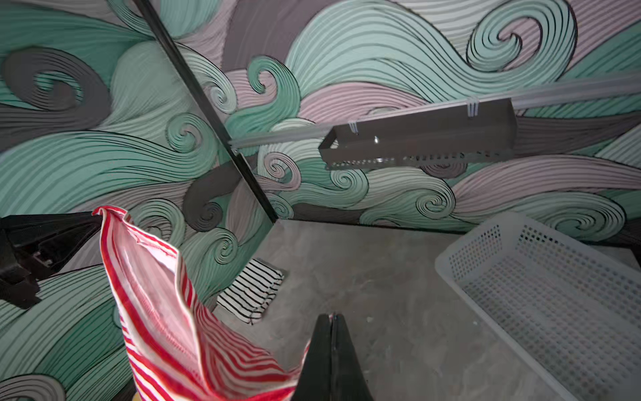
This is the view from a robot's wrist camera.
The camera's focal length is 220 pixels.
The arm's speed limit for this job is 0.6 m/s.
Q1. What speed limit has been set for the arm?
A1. The arm's speed limit is 0.6 m/s.

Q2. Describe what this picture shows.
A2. A black gripper at the left holds up a red and white striped cloth over a work surface with a small striped cloth and a white basket, in front of walls with a swirling wave pattern.

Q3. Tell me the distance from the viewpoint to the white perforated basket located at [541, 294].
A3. The depth is 51.6 cm.

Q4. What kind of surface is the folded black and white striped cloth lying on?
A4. It is lying on a flat, mottled grey surface.

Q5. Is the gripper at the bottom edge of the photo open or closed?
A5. It looks closed, with its two fingers together.

